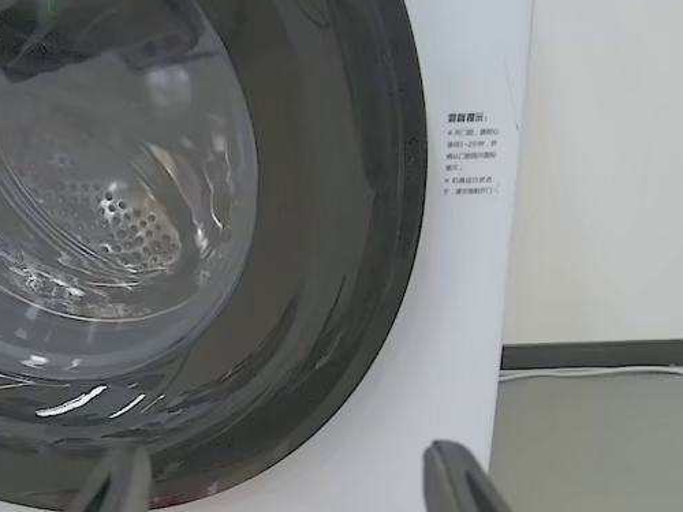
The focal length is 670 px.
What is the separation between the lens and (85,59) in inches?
15.76

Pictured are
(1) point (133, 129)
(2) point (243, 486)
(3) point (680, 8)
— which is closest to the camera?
(1) point (133, 129)

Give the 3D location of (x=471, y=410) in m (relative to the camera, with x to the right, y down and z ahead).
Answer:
(0.090, 0.107, 0.463)

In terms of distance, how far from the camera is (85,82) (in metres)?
0.41

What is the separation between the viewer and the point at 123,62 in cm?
39.8

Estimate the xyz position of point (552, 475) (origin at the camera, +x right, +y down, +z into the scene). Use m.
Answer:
(0.253, 0.264, 0.799)

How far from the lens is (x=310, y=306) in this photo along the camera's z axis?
403 mm

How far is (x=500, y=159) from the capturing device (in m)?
0.41

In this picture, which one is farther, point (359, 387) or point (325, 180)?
point (359, 387)

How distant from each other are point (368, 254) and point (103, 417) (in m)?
0.22

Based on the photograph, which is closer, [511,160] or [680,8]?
[511,160]

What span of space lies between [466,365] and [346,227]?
0.14 metres

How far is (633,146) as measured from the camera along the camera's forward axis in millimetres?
841

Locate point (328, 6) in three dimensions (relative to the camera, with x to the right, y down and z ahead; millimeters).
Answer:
(-7, -118, 339)

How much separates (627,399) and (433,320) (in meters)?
0.61

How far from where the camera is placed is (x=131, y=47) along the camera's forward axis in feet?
1.29

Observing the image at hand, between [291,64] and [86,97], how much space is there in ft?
0.46

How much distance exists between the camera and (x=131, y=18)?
382 millimetres

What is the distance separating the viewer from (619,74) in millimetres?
802

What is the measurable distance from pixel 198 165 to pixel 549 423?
65.5cm

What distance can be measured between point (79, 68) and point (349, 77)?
0.554 feet

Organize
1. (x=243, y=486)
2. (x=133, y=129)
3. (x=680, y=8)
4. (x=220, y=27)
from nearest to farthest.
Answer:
(x=220, y=27) < (x=133, y=129) < (x=243, y=486) < (x=680, y=8)

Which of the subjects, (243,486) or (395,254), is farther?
(243,486)
